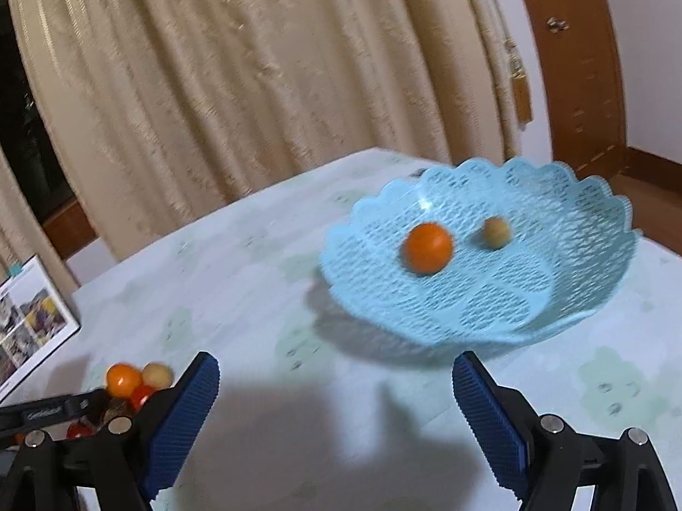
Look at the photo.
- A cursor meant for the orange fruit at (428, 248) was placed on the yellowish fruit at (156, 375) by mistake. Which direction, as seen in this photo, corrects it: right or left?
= right
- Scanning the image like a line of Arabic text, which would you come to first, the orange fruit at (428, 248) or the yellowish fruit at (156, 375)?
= the orange fruit
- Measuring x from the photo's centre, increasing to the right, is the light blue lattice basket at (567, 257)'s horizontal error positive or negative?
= positive
